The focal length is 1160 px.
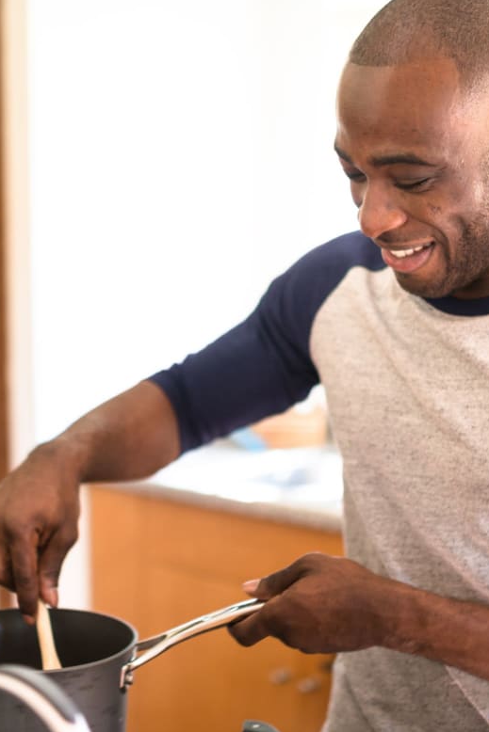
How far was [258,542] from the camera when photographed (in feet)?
7.30

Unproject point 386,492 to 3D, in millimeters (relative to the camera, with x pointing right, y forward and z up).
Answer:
(153, 1249, -136)

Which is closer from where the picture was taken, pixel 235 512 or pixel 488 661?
pixel 488 661

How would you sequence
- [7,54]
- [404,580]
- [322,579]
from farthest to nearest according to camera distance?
[7,54] → [404,580] → [322,579]

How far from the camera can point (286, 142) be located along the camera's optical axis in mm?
2984

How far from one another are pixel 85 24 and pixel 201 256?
0.63 metres

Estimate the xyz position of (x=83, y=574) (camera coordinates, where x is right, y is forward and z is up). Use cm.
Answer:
(-37, 263, -48)

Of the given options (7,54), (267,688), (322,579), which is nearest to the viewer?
(322,579)

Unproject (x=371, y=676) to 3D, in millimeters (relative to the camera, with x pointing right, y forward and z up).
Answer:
(140, 1267, -341)

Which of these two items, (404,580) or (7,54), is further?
(7,54)

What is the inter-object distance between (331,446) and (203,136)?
83 centimetres

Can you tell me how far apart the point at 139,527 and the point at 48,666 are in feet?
4.87

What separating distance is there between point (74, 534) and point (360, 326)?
40cm

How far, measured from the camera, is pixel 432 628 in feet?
3.39

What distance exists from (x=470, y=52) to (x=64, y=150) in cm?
172

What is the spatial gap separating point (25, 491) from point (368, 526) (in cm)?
37

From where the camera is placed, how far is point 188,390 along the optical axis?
144cm

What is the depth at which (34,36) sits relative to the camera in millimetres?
2595

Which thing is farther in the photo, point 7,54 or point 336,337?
point 7,54

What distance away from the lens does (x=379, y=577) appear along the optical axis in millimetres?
1038

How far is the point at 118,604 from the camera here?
2.55 metres

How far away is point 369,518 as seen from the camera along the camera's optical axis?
1.26 metres

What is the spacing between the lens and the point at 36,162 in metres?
2.65
